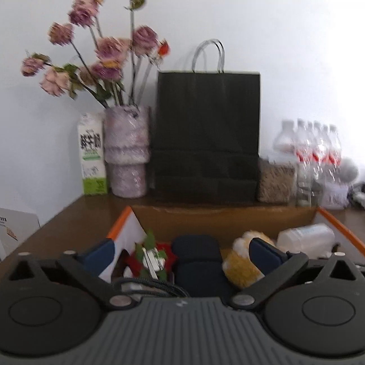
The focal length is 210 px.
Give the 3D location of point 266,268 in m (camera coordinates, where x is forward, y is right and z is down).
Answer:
(0.107, 0.049, 0.049)

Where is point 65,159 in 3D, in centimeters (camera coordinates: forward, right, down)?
(66.5, -41.8, -8.3)

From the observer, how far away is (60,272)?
7.6cm

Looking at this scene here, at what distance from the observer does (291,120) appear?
55.7 cm

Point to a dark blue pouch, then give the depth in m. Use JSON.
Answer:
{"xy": [197, 261], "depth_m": 0.256}

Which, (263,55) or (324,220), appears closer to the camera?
(324,220)

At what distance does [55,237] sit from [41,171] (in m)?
0.478

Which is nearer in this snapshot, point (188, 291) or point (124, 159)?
point (188, 291)

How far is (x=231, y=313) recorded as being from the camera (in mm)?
51

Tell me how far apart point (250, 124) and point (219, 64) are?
220mm

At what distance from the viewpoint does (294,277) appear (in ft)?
0.232

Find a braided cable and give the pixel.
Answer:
(150,285)

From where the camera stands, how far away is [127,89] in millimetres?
509

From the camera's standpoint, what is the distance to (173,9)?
48.0cm

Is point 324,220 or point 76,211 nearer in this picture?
point 324,220

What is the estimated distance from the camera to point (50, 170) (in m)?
0.682

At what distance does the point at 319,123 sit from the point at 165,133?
47.1cm

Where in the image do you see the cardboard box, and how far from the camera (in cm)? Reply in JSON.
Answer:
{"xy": [224, 215], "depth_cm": 32.4}

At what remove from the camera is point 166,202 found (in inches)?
21.32

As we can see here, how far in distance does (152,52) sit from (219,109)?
0.676ft
